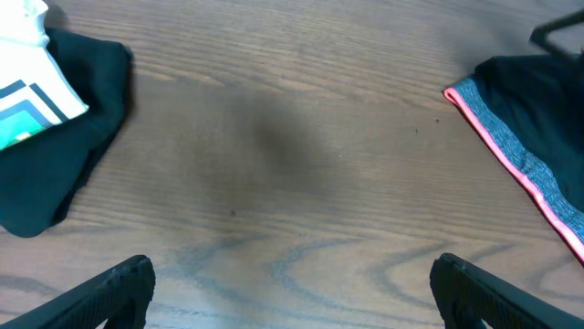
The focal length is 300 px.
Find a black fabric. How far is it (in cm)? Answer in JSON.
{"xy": [47, 164], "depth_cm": 26.9}
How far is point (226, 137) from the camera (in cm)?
34.8
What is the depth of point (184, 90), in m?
0.361
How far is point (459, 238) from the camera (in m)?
0.350
